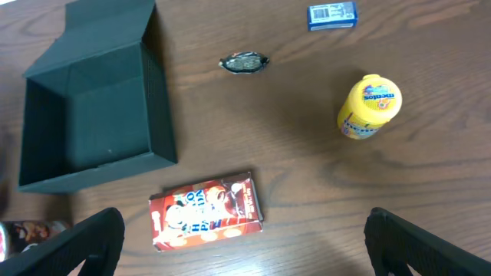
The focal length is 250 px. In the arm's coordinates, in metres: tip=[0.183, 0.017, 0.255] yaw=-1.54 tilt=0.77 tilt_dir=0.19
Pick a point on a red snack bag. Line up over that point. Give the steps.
Red snack bag: at (205, 211)
Where the gripper would land: (273, 224)
Gap right in the picture ≈ -0.084 m
Gap up in the picture ≈ 0.014 m
Picture right, in the arm's axes = (cos(yaw), sin(yaw)) = (cos(-1.54), sin(-1.54)) = (0.031, -1.000)
Picture up, in the arm's axes = (-sin(yaw), cos(yaw)) = (1.000, 0.031)
Move = gap right × picture right + gap up × picture up = -0.084 × (0.031, -1.000) + 0.014 × (1.000, 0.031) = (0.011, 0.084) m
Goal = tip + move = (0.183, 0.017) + (0.011, 0.084) = (0.194, 0.101) m
Distance to move = √(0.011² + 0.084²) = 0.085 m
Lined up already (within 0.02 m)? 0.085 ≥ 0.02, so no
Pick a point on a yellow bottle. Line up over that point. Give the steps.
Yellow bottle: at (372, 104)
Where the gripper would land: (273, 224)
Gap right in the picture ≈ 0.120 m
Gap up in the picture ≈ 0.129 m
Picture right, in the arm's axes = (cos(yaw), sin(yaw)) = (cos(-1.54), sin(-1.54)) = (0.031, -1.000)
Picture up, in the arm's axes = (-sin(yaw), cos(yaw)) = (1.000, 0.031)
Move = gap right × picture right + gap up × picture up = 0.120 × (0.031, -1.000) + 0.129 × (1.000, 0.031) = (0.133, -0.116) m
Goal = tip + move = (0.183, 0.017) + (0.133, -0.116) = (0.316, -0.099) m
Distance to move = √(0.133² + (-0.116)²) = 0.176 m
Lined up already (within 0.02 m)? 0.176 ≥ 0.02, so no
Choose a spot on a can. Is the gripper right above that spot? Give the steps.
Can: at (24, 233)
Where the gripper would land: (273, 224)
Gap right in the picture ≈ -0.308 m
Gap up in the picture ≈ -0.016 m
Picture right, in the arm's axes = (cos(yaw), sin(yaw)) = (cos(-1.54), sin(-1.54)) = (0.031, -1.000)
Picture up, in the arm's axes = (-sin(yaw), cos(yaw)) = (1.000, 0.031)
Move = gap right × picture right + gap up × picture up = -0.308 × (0.031, -1.000) + (-0.016) × (1.000, 0.031) = (-0.026, 0.308) m
Goal = tip + move = (0.183, 0.017) + (-0.026, 0.308) = (0.157, 0.325) m
Distance to move = √((-0.026)² + 0.308²) = 0.309 m
Lined up (within 0.02 m)? 0.309 ≥ 0.02, so no
